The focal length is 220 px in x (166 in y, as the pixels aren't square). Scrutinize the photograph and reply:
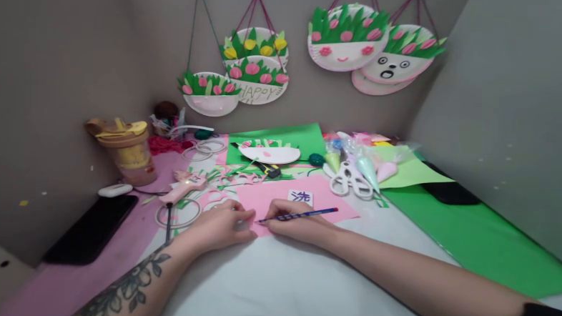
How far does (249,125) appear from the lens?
0.746 m

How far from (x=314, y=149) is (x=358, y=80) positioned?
28.3cm

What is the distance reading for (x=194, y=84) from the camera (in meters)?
0.587

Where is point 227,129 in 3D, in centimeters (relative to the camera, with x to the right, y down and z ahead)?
(-18.4, -13.0, 74.4)

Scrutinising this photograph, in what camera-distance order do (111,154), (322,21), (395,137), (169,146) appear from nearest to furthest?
(111,154), (322,21), (169,146), (395,137)

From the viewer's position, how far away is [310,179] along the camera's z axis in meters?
0.561

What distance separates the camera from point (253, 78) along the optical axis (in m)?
0.585

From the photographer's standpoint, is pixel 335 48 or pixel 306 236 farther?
pixel 335 48

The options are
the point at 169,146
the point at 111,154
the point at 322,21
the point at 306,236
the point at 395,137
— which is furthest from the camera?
the point at 395,137

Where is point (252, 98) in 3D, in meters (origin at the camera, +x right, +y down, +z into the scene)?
(-0.083, -0.228, 0.620)

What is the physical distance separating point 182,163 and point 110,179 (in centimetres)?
17.3

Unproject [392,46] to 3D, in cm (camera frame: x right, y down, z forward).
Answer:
(27.4, -36.7, 56.3)

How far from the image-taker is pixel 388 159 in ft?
2.083

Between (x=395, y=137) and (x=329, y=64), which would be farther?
(x=395, y=137)

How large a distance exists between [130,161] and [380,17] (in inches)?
26.92

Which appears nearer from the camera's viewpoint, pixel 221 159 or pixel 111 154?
pixel 111 154

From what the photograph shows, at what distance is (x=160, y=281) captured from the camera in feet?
0.911

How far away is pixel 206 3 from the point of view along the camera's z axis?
438 millimetres

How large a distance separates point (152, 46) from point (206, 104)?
241 mm

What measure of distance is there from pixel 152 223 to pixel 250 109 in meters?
0.497

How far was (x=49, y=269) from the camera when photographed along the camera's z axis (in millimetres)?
311

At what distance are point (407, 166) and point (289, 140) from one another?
313 millimetres

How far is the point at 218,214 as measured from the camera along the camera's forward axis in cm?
37.0
